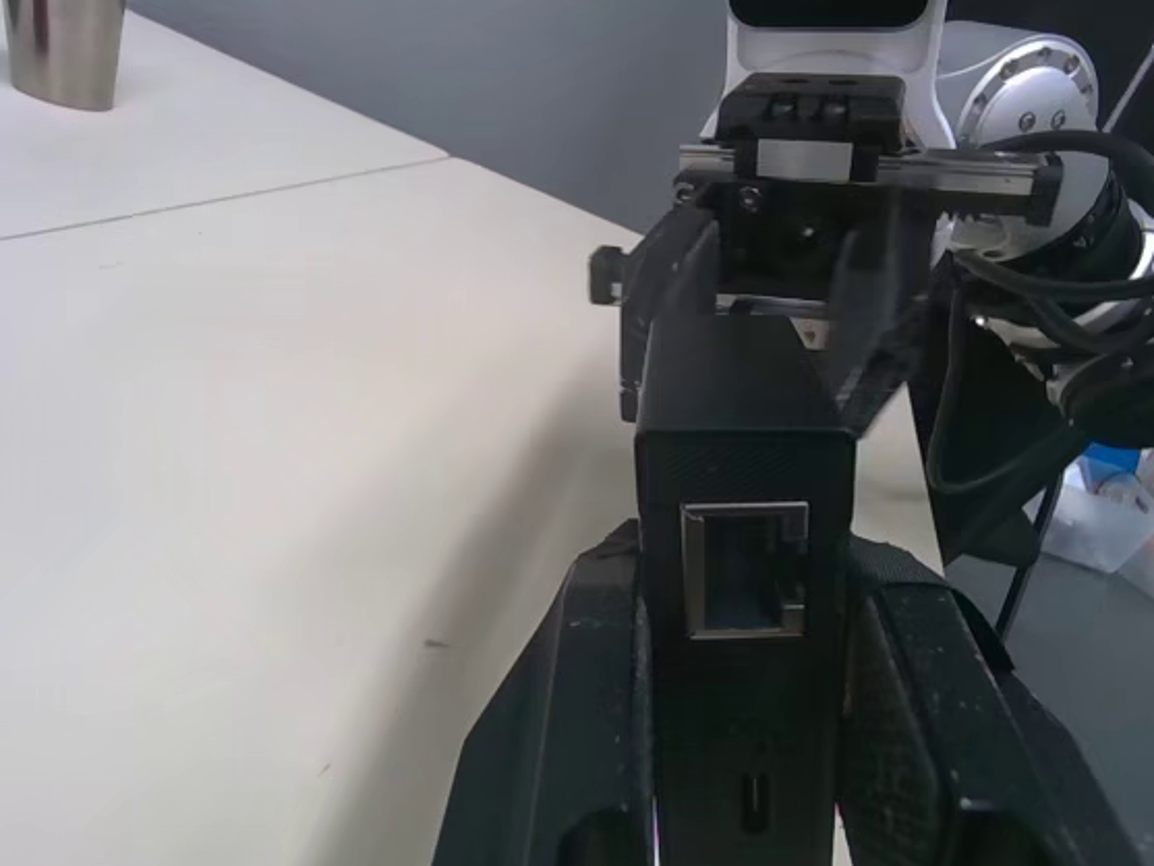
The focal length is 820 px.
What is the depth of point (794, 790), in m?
0.082
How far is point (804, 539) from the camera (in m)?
0.076
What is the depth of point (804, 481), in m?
0.076
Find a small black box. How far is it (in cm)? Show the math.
Location: (746, 603)
Endpoints: (647, 608), (842, 608)
Size in pixels = 842 - 647 = 195 px
True size ≈ 1.8 cm
Depth = focal length · true size / size in pixels = 820 · 1.8 / 195 = 7.6 cm
